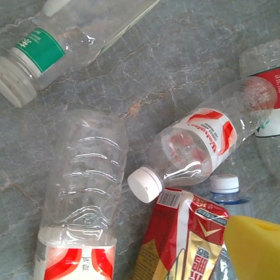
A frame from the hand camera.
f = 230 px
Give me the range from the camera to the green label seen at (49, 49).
18.2 cm

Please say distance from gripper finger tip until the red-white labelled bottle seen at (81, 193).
8.3 cm

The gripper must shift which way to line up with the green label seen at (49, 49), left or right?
left

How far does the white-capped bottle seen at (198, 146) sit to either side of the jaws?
8.6 cm right

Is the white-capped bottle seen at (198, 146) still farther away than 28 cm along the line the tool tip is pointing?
no

